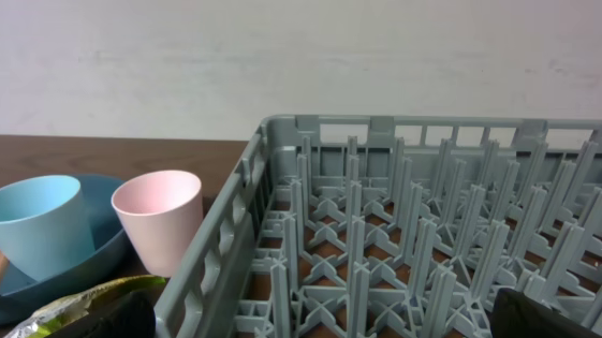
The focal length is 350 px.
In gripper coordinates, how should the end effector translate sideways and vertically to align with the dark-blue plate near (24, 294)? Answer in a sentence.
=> Go 22.0 centimeters to the left and 10.7 centimeters down.
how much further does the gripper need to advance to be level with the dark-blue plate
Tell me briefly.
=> Approx. 13.0 centimeters.
